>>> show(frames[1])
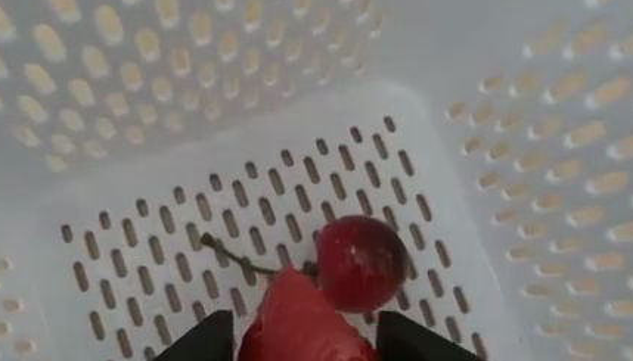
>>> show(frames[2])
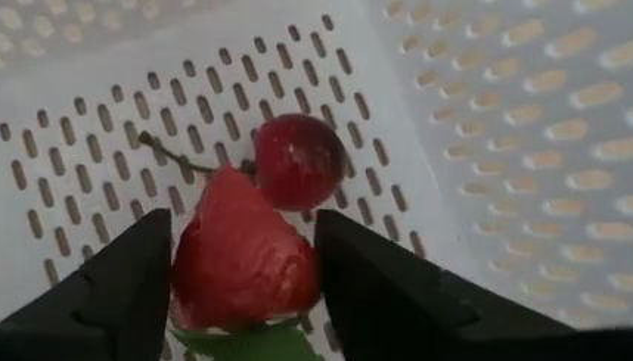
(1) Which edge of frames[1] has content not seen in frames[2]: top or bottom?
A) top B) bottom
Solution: A
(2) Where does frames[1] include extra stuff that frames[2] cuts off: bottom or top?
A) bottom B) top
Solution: B
